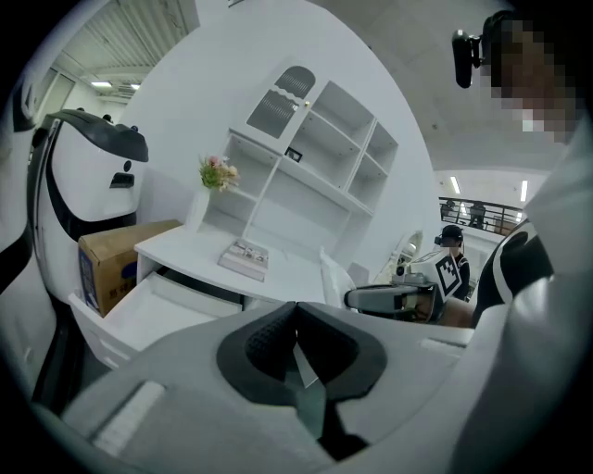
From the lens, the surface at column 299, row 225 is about 41.6 inches away.
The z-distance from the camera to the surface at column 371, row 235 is 50.9 inches.
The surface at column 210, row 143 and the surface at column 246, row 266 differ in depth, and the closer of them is the surface at column 246, row 266.
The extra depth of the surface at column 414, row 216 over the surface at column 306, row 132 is 22.7 inches.
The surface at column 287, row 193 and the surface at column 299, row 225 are 9.9 inches apart.
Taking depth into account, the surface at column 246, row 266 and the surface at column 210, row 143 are 35.5 inches apart.
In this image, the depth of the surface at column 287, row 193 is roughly 38.4 inches.
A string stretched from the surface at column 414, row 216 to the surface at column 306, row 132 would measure 63.2 inches.
